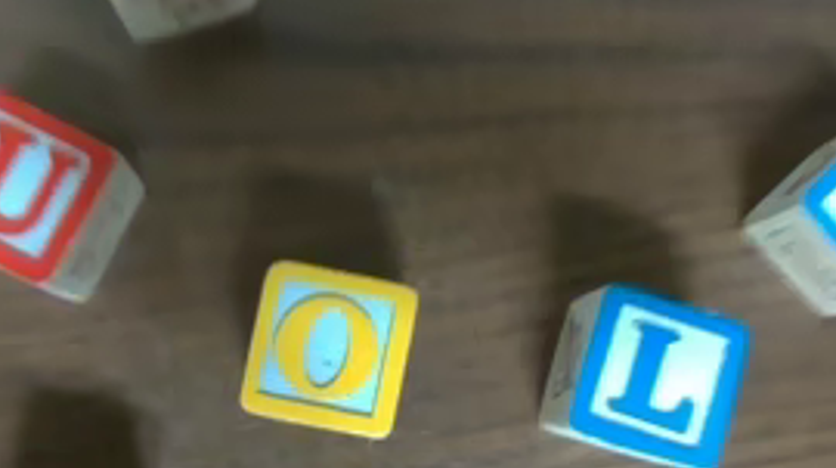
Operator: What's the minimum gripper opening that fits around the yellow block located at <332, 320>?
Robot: 0.029 metres
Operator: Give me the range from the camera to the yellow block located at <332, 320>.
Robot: 0.193 metres
